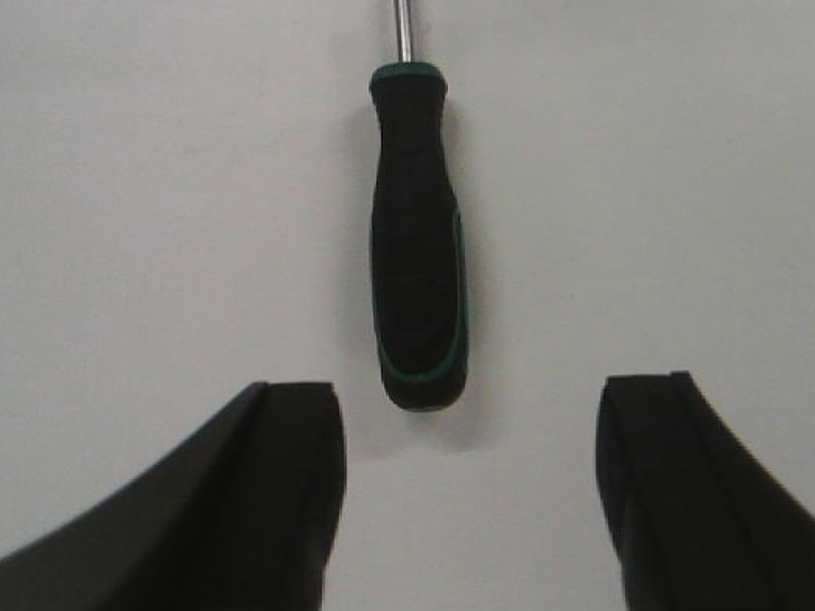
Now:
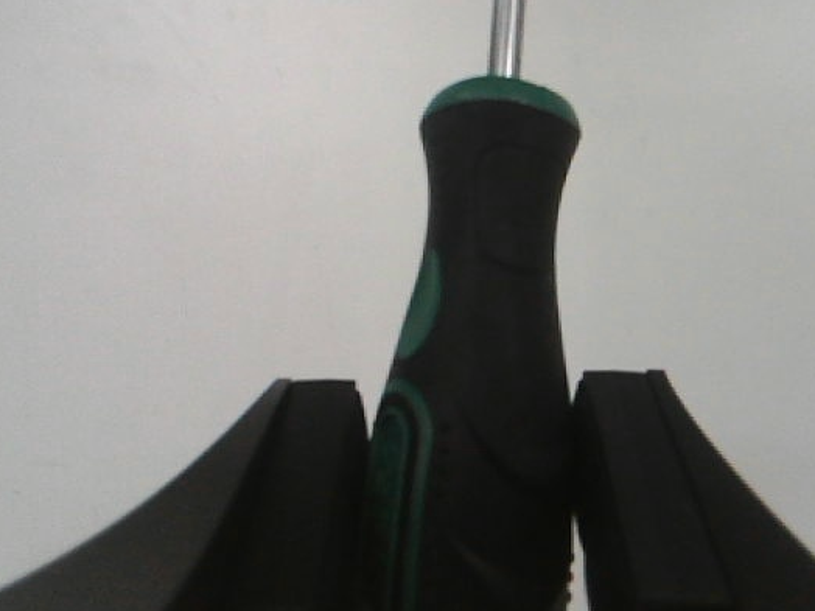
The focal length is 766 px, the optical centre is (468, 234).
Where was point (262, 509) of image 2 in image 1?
on the gripper
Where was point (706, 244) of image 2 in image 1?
[623, 42]
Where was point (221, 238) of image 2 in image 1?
[169, 19]
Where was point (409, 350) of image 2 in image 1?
on the gripper
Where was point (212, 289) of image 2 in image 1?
[158, 65]
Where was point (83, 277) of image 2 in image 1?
[33, 49]
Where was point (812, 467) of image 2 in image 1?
[709, 239]
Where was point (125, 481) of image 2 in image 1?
[66, 237]
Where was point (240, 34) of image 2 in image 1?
out of view
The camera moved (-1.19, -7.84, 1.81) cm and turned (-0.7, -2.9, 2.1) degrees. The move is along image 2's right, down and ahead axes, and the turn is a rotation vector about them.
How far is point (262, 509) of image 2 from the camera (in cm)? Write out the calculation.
Same point in image 1: it moves with the camera, so can't triangulate
Depth by eye ≈ 8.3 cm
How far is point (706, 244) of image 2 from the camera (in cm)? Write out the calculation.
Same point in image 1: (623, 42)
Lens distortion: small
Corrected for the turn = (623, 42) rotated by (0.7, 2.9, -2.1) degrees = (657, 23)
Shift in y = 23 - 244 = -221 px
Pixels from centre = 23 - 234 = -211 px
Depth = (focal length × move down - pixels from centre × move ahead) / shift = (766 × (-7.84) - (-211) × 1.81) / (-221) = (-6005.44 - (-381.91)) / (-221) = -5623.53 / (-221) = 25.4 cm
